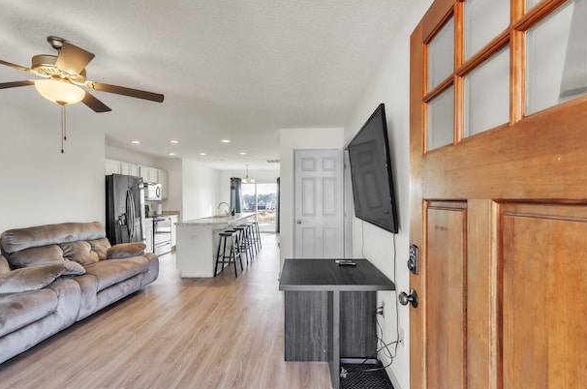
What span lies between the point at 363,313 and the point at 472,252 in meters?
1.79

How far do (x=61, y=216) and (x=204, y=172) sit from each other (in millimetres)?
5443

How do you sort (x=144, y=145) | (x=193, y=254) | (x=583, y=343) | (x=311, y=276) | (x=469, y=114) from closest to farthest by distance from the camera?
(x=583, y=343) → (x=469, y=114) → (x=311, y=276) → (x=193, y=254) → (x=144, y=145)

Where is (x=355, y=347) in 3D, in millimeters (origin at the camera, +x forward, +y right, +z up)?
(2344, 509, -1276)

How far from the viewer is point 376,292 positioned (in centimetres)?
240

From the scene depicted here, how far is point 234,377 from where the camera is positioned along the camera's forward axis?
214cm

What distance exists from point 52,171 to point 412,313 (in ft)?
15.3

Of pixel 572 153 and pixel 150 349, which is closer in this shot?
pixel 572 153

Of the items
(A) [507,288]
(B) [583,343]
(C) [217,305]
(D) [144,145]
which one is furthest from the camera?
(D) [144,145]

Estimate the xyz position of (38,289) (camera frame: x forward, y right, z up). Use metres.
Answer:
(2.51, -2.31, -0.86)

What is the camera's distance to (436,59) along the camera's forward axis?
1.05 meters

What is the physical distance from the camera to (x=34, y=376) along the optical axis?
213cm

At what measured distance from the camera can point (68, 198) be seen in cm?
401

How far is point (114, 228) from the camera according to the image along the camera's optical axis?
4656 mm

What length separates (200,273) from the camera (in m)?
4.76

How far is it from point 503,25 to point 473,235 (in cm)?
55

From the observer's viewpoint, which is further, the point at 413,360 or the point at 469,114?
the point at 413,360

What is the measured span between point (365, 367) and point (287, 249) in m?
2.29

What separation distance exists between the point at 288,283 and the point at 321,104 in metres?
2.16

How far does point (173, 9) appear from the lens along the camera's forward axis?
1656mm

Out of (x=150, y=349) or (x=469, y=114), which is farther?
(x=150, y=349)

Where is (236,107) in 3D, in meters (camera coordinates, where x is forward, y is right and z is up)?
(3.39, -0.68, 1.04)

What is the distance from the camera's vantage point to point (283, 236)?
439cm
